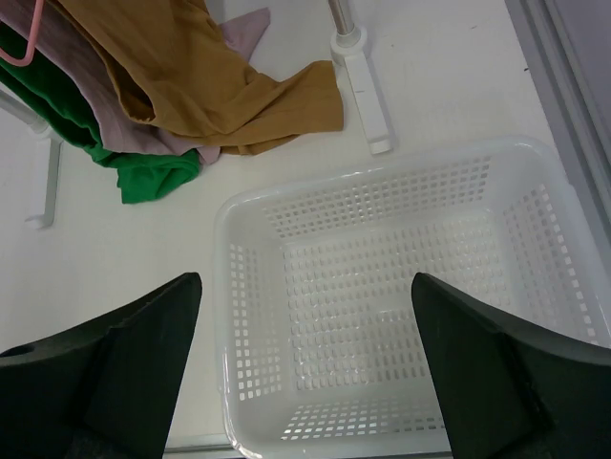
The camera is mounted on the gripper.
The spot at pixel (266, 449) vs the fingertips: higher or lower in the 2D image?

Lower.

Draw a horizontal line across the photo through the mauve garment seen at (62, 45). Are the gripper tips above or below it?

Below.

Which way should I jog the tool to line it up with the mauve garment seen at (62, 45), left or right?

left

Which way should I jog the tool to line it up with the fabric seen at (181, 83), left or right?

left

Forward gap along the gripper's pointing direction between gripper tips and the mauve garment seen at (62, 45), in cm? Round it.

27

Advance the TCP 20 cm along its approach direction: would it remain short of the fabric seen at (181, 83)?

Yes.

